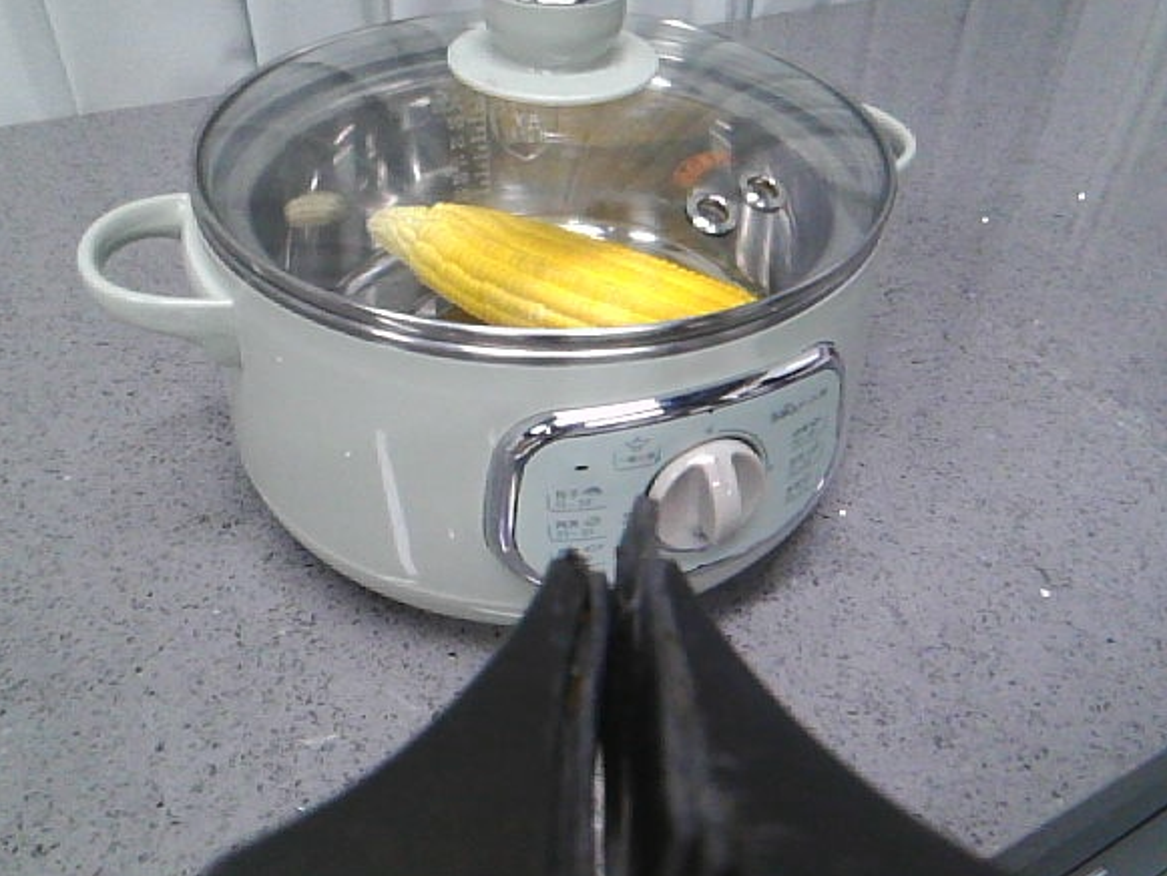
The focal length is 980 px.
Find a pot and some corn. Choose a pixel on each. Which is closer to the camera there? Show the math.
Pot: pixel (436, 449), depth ≈ 27.9 cm
Corn: pixel (517, 272), depth ≈ 36.7 cm
Depths: 27.9 < 36.7
Closer: pot
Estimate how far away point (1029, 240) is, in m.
0.57
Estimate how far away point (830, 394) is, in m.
0.31
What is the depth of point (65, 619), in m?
0.35
